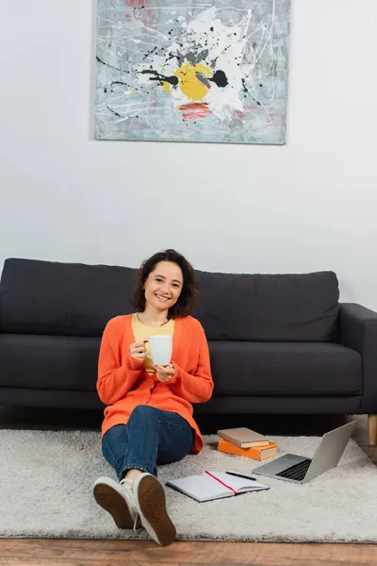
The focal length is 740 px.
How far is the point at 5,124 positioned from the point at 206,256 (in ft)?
4.38

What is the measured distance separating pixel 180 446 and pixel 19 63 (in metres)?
2.44

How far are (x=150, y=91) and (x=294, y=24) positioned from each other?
0.88 metres

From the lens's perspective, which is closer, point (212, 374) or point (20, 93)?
point (212, 374)

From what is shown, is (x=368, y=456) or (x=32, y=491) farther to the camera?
(x=368, y=456)

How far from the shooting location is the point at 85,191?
414cm

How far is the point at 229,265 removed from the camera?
13.7 feet

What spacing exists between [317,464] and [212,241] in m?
1.76

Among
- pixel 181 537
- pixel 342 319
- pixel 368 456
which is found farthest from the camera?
pixel 342 319

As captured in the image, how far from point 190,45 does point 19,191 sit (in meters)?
1.24

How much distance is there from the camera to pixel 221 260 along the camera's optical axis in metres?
4.18

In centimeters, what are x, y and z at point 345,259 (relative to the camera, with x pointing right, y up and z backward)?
(89, 13, -418)

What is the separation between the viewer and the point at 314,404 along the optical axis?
10.8ft

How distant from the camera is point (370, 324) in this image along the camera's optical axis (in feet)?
10.9

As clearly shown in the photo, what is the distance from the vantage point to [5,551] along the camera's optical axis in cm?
207

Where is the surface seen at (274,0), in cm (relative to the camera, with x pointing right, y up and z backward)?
(47, 154, -404)

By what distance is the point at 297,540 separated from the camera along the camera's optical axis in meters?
2.19

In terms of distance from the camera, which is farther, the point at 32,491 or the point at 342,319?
the point at 342,319

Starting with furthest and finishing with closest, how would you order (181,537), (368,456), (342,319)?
(342,319)
(368,456)
(181,537)

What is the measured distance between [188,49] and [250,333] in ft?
5.25

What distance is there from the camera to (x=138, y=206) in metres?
4.15

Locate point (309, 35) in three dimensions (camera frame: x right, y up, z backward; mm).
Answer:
(667, 1363, -4082)

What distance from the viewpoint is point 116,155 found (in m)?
4.12
